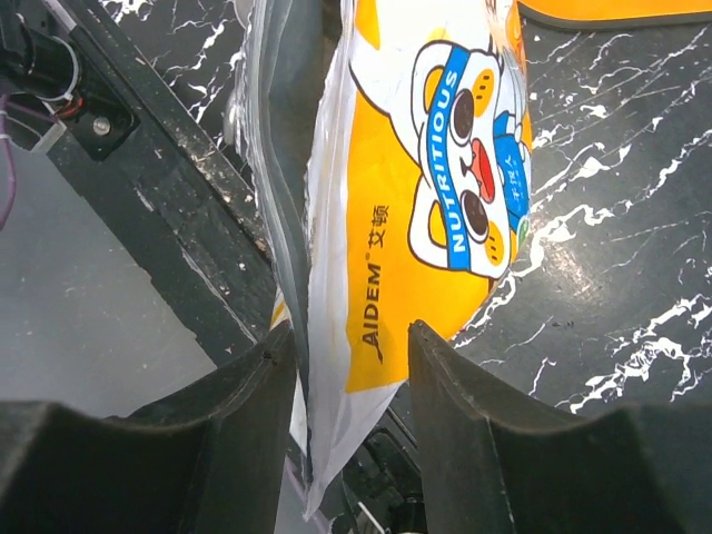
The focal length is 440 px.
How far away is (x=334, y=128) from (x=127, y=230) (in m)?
0.42

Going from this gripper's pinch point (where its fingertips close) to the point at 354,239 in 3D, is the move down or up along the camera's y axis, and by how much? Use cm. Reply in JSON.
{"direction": "up", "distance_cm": 3.0}

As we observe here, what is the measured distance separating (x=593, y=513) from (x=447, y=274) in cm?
14.2

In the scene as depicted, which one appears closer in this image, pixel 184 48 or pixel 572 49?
pixel 572 49

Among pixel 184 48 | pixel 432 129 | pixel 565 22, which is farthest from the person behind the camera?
pixel 184 48

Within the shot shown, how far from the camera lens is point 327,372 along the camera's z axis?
13.8cm

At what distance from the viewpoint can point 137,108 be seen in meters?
0.46

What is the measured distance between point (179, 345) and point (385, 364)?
1.261 feet

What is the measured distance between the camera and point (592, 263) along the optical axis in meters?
0.39

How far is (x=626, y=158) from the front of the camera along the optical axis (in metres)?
0.37

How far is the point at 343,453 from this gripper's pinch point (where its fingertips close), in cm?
4.3

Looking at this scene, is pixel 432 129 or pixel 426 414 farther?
pixel 432 129

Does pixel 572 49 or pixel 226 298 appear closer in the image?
pixel 572 49

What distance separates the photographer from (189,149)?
18.05 inches

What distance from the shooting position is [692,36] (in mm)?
355

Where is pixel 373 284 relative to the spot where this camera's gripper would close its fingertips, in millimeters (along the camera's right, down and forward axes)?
(7, -15, 4)

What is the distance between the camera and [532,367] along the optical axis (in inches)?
16.04

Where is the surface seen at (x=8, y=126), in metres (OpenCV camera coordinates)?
(-0.398, -0.166, 0.493)

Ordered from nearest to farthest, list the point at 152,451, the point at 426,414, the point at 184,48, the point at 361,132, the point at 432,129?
the point at 152,451
the point at 426,414
the point at 361,132
the point at 432,129
the point at 184,48

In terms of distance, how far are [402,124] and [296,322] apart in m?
0.08

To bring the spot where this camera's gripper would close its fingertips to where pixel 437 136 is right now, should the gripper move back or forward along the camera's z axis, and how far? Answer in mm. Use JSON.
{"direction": "forward", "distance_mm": 23}

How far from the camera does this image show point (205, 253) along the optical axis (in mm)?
463

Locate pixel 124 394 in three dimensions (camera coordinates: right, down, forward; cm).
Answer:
(-26.9, 14.2, 50.1)

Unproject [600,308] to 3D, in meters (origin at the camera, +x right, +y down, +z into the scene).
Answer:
(0.219, 0.034, 0.390)

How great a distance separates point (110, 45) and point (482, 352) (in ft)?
1.64

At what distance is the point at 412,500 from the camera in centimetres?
43.2

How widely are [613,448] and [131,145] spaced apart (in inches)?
20.78
